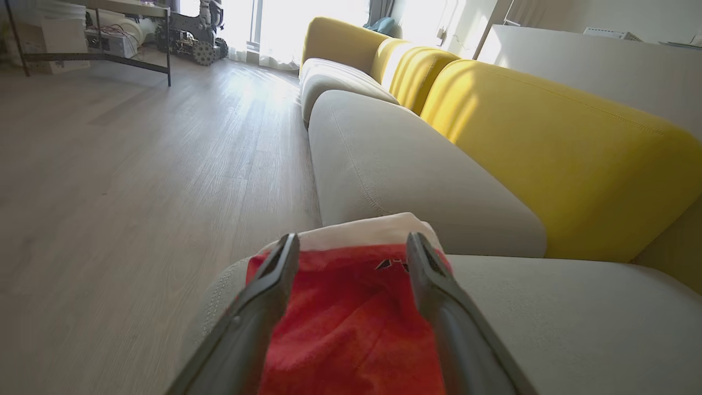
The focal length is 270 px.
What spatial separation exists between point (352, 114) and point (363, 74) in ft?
3.528

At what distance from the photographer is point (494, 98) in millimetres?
1042

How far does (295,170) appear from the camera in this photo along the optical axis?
132.8 cm

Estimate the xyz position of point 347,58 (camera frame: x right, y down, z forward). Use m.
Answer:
(-0.021, -1.292, 2.525)

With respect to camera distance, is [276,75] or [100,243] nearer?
[100,243]

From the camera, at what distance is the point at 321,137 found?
1.106m

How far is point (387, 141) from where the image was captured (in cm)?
88.0

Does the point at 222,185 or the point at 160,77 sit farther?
the point at 160,77

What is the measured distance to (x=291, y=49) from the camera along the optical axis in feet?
10.882

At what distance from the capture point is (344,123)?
996 mm

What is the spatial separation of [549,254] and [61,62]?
2.660 meters

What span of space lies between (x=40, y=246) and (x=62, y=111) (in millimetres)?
978

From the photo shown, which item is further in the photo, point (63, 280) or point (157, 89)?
point (157, 89)

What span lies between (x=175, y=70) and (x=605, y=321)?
291.1 cm

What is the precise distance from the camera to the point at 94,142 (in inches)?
43.51

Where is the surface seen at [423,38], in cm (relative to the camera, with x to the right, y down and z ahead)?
(64.3, -139.1, 236.9)

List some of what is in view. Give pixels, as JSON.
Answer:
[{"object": "clothing", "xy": [351, 323]}]

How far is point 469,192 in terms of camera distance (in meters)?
0.708
